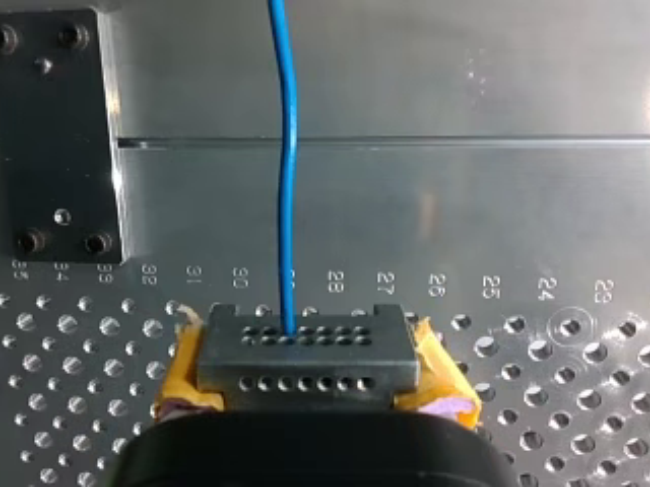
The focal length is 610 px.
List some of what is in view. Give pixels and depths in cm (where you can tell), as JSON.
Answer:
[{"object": "blue cable", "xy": [287, 153]}, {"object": "worktop", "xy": [521, 214], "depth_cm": 23.1}]

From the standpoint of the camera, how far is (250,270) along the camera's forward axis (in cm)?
25.0

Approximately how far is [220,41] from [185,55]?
0.58 inches

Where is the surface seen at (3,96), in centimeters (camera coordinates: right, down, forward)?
(-12.9, -5.9, 24.1)

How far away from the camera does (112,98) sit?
0.780ft

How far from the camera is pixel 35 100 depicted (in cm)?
24.0

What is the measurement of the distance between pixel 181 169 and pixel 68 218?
53mm

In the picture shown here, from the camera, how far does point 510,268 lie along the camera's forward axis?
0.237 meters

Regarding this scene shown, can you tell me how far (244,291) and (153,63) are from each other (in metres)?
0.096

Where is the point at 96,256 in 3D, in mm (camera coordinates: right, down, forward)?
(-95, 5, 252)

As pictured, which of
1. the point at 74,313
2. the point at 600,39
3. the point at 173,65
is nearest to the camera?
the point at 600,39

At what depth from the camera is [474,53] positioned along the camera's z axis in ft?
0.720

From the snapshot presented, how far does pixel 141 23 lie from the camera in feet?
0.758

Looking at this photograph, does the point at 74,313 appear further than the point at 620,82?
Yes

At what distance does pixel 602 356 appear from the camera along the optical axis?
24.1 cm

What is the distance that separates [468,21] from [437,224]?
2.84 inches

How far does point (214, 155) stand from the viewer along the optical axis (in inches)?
9.46
